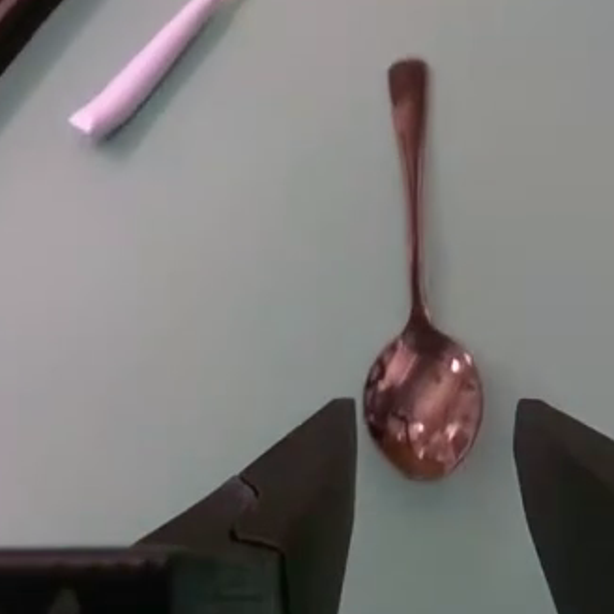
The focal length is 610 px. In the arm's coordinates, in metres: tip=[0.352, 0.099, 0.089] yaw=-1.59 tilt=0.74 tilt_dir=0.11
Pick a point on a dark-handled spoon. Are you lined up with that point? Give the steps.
Dark-handled spoon: at (423, 394)
Spot straight below the gripper: (448, 481)
Offset right in the image ≈ -0.006 m
Offset up in the image ≈ 0.025 m
Image right, in the arm's axes = (cos(yaw), sin(yaw)) = (cos(-1.59), sin(-1.59)) = (-0.019, -1.000)
Image up, in the arm's axes = (-sin(yaw), cos(yaw)) = (1.000, -0.019)
Move = offset right × image right + offset up × image up = -0.006 × (-0.019, -1.000) + 0.025 × (1.000, -0.019) = (0.025, 0.006) m
New position = tip + move = (0.352, 0.099) + (0.025, 0.006) = (0.377, 0.105) m
Length of the move = √(0.025² + 0.006²) = 0.026 m
Lined up (within 0.02 m)? 0.026 ≥ 0.02, so no
